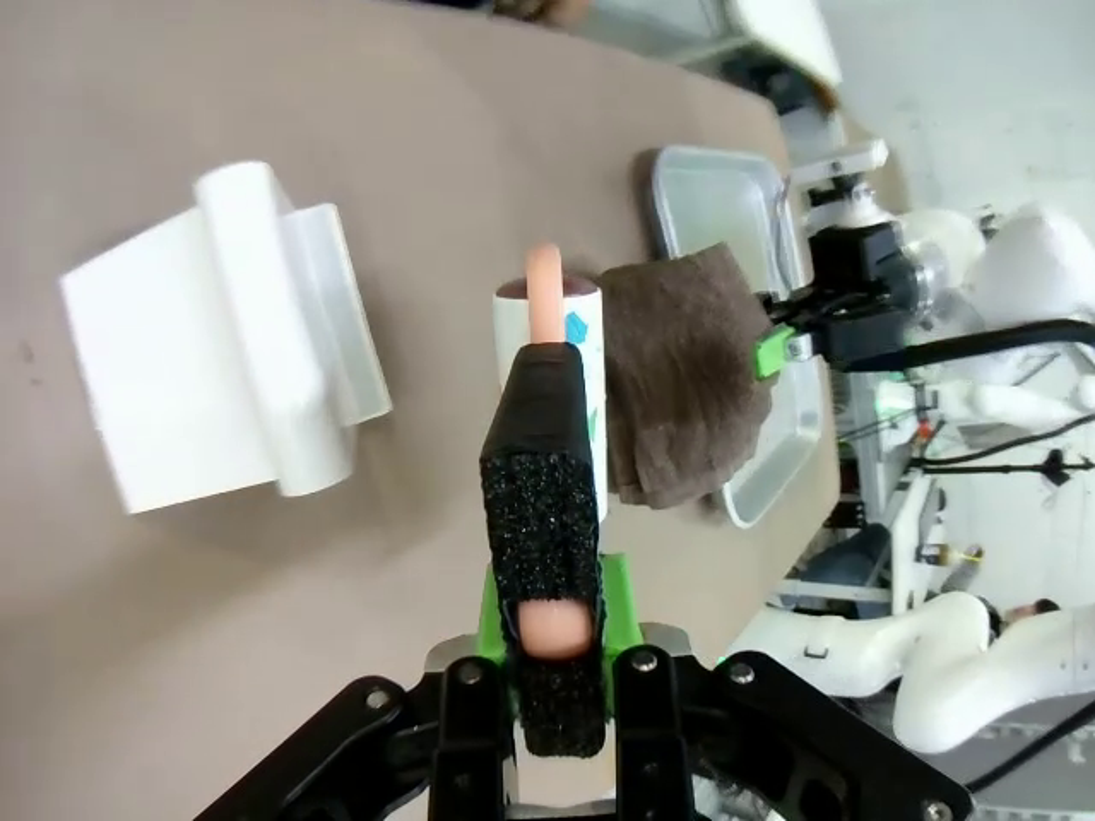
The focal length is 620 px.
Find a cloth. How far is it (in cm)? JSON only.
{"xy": [686, 320], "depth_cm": 33.7}
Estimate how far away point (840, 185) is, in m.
0.378
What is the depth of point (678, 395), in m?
0.349
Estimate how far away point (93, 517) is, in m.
0.203
